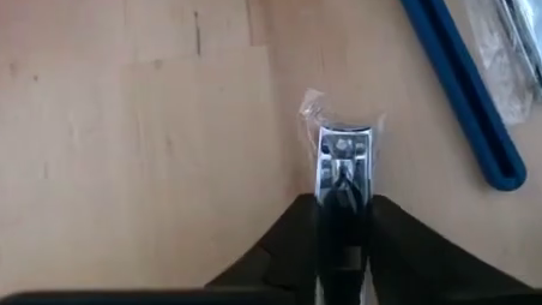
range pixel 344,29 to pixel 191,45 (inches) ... 2
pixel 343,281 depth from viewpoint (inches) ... 4
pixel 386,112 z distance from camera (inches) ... 4
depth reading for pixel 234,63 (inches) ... 5
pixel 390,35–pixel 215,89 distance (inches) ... 2
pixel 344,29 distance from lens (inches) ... 5
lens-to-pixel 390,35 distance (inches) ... 4
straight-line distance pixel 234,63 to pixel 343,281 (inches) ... 3
